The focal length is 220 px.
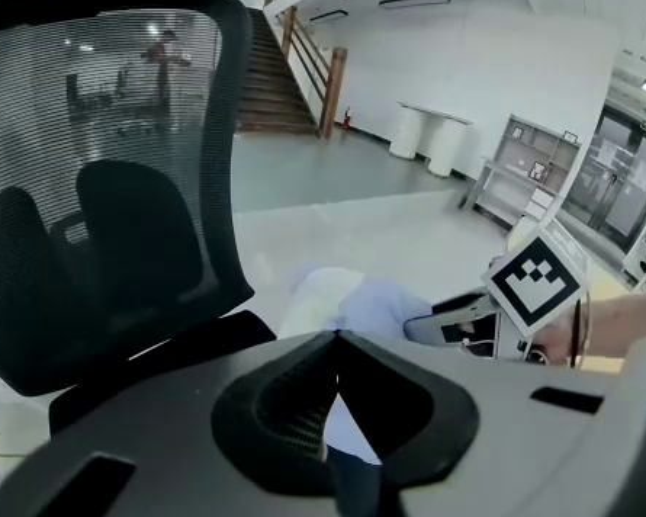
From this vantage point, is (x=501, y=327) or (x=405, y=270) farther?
(x=405, y=270)

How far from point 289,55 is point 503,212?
4436mm

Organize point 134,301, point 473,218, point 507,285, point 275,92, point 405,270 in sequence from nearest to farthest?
1. point 507,285
2. point 134,301
3. point 405,270
4. point 473,218
5. point 275,92

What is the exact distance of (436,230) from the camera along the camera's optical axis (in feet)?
5.972

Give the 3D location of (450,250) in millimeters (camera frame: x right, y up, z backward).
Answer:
(1030, 39, -1617)

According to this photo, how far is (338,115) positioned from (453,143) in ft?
8.836

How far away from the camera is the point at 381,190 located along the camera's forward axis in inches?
61.91

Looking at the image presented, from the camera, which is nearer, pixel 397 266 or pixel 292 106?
pixel 397 266

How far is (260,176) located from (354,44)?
372.8 cm

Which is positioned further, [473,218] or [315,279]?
[473,218]

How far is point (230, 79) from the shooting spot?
22.3cm

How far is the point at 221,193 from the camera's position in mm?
299

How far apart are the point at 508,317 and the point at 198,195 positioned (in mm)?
378

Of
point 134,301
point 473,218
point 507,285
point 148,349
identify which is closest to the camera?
point 507,285

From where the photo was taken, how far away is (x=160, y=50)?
0.490 feet

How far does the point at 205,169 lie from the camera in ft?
0.872

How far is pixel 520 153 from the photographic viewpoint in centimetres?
173.4

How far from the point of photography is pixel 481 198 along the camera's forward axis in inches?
89.39

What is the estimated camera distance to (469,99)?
1.923 meters

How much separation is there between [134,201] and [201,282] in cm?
17.2

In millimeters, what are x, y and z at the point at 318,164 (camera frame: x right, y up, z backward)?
(-42, 816, -1790)

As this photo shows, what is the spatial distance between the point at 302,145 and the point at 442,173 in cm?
170.0

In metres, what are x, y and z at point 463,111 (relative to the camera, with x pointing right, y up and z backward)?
(1.793, 1.802, -2.049)
